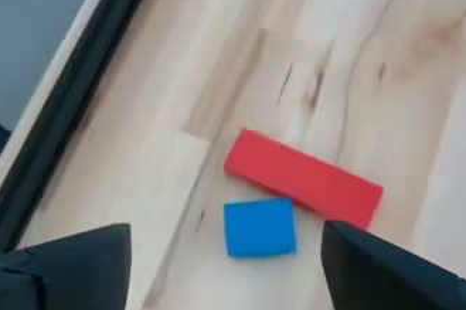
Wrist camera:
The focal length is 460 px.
Query: Which of the blue cube at (258, 228) or the red bar would a wiper moving downward from the image's top border reach sooner?
Options: the blue cube | the red bar
Result: the red bar
Query: If the photo were read like a map with north at the top, which of the blue cube at (258, 228) or the red bar would be further south?
Options: the red bar | the blue cube
Result: the blue cube
Query: Taking max over x of the image's centre point and the red bar, which would be picked, the centre or the object?
Options: the object | the centre
Result: the object
